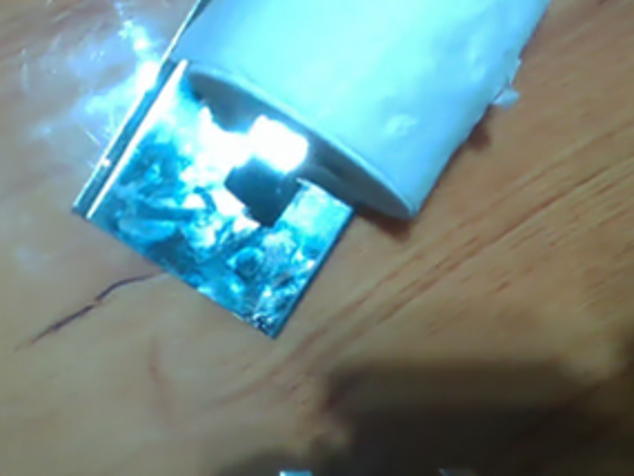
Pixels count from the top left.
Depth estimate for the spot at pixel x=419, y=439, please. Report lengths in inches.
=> roughly 17.1 in
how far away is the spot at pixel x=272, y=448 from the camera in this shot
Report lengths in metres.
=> roughly 0.428 m
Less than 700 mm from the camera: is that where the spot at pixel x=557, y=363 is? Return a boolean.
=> true
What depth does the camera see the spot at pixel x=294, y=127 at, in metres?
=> roughly 0.322 m
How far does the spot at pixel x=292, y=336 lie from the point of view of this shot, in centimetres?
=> roughly 42.7 cm
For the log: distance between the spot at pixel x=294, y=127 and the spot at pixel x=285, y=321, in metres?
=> roughly 0.124 m
